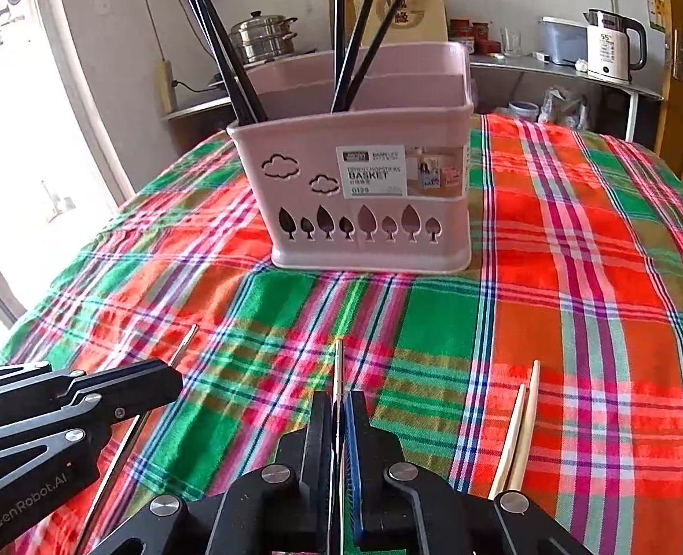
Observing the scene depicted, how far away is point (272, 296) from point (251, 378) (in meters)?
0.064

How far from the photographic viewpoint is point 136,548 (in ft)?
0.147

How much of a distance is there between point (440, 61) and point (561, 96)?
1.197 metres

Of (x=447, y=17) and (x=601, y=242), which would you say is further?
(x=447, y=17)

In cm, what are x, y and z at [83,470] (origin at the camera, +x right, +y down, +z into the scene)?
(-8.6, 6.1, 8.2)

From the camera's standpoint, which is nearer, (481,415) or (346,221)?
(481,415)

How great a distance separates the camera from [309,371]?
7.38 inches

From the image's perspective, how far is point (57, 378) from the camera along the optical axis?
120mm

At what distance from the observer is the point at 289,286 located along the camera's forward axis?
0.787 feet

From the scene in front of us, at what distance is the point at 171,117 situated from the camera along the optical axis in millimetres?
1233

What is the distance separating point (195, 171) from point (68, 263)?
0.726ft

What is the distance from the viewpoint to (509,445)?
133mm

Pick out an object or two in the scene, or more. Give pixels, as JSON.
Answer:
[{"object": "electric kettle", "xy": [614, 47]}]

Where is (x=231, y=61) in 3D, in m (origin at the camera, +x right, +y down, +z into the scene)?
(-0.070, -0.144, 0.196)

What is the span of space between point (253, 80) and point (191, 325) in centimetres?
18.3

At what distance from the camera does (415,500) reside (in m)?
0.062

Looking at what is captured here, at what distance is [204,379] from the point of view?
0.195 metres

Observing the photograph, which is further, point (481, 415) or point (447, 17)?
point (447, 17)
